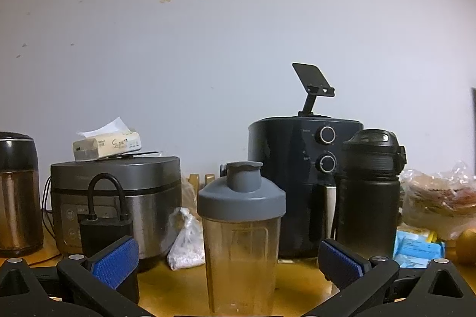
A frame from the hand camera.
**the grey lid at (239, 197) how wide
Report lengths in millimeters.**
55 mm

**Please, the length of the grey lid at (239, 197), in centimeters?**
8.6 cm

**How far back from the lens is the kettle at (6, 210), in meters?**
0.461 m

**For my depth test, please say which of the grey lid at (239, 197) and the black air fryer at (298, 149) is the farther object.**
the black air fryer

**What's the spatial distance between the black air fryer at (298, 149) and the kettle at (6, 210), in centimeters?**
61.7 cm

